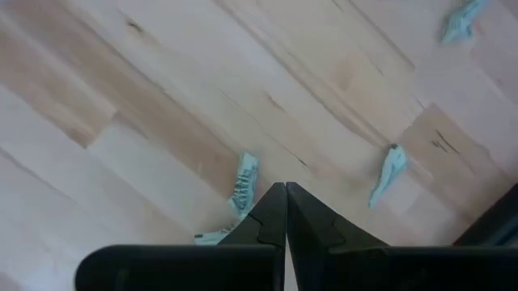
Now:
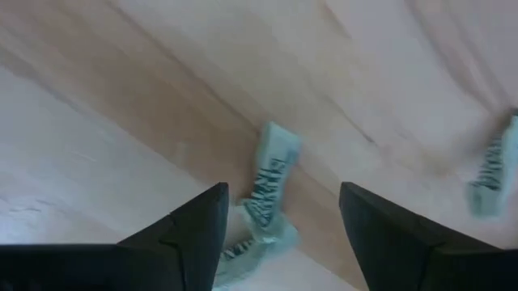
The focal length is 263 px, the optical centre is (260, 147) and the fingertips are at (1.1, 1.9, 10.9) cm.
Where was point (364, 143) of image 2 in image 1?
[299, 163]
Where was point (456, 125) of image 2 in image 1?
[357, 155]
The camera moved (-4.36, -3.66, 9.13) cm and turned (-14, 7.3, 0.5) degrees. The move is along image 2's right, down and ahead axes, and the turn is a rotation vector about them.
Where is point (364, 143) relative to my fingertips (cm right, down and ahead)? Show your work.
Same point in image 1: (299, 163)
Lens distortion: small
Without the rotation = (299, 163) rotated by (14, -7.3, -0.5) degrees = (265, 98)
Shift in x = 265 - 364 = -99 px
Pixels from centre = 265 - 260 = 5 px
Depth = (focal length * move right - pixels from centre * move ahead) / shift = (263 * (-4.36) - 5 * 9.13) / (-99) = (-1146.68 - 45.65) / (-99) = -1192.33 / (-99) = 12.0 cm
Right of the camera = (x - centre x) * depth / focal length = (364 - 260) * 12.0 / 263 = 4.7 cm
Down from the camera = (y - centre y) * depth / focal length = (143 - 147) * 12.0 / 263 = -0.2 cm
Offset = (right, down, depth) - fingertips = (4.7, -0.2, 12.0) - (1.1, 1.9, 10.9) = (3.6, -2.1, 1.1) cm
Would closing now pinch that exact spot? no
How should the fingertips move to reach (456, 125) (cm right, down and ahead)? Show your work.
Same point in image 1: (357, 155)
Lens distortion: small
Without the rotation = (357, 155) rotated by (14, -7.3, -0.5) degrees = (322, 90)
Shift in x = 322 - 456 = -134 px
Pixels from centre = 322 - 260 = 62 px
Depth = (focal length * move right - pixels from centre * move ahead) / shift = (263 * (-4.36) - 62 * 9.13) / (-134) = (-1146.68 - 566.06) / (-134) = -1712.74 / (-134) = 12.8 cm
Right of the camera ~ 9.7 cm
Down from the camera ~ -1.1 cm
Offset = (right, down, depth) - fingertips = (9.7, -1.1, 12.8) - (1.1, 1.9, 10.9) = (8.6, -3.0, 1.9) cm
Would closing now pinch that exact spot? no
